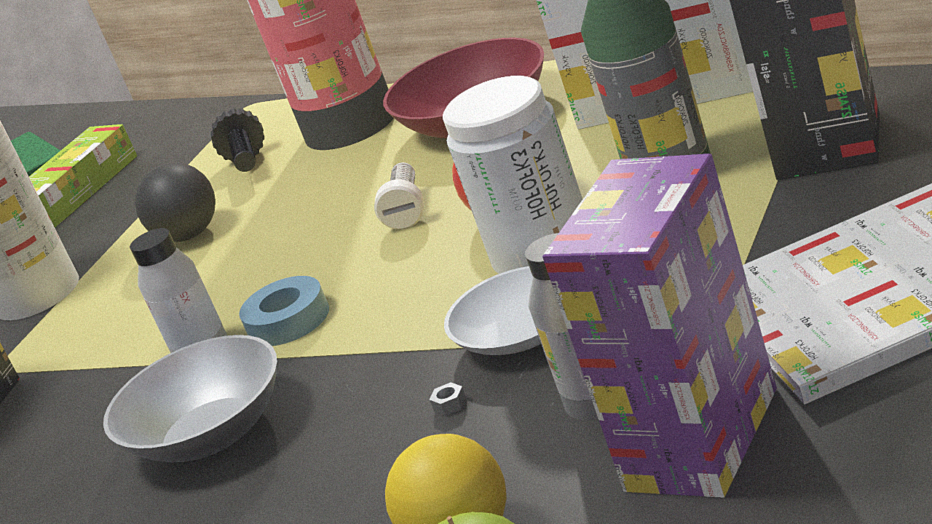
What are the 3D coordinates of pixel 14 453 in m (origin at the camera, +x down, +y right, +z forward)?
(0.137, -0.321, 1.165)

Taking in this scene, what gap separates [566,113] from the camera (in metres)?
1.359

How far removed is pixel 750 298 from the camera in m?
0.911

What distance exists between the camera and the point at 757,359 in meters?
0.918

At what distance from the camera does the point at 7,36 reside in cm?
372.9

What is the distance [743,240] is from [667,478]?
0.852ft

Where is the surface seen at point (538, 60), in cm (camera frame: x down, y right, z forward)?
(-17.2, 6.2, 139.3)

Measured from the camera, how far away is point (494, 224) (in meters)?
1.119

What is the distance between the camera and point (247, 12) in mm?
2021

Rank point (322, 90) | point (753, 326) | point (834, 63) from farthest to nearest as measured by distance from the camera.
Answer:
point (322, 90)
point (834, 63)
point (753, 326)

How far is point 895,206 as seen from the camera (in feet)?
3.432

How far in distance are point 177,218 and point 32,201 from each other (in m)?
0.118

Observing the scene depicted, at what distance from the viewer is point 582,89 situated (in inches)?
51.40

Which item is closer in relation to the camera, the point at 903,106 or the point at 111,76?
the point at 903,106

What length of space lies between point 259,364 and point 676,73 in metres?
0.357

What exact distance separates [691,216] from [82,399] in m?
0.549

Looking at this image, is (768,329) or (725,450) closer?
(725,450)

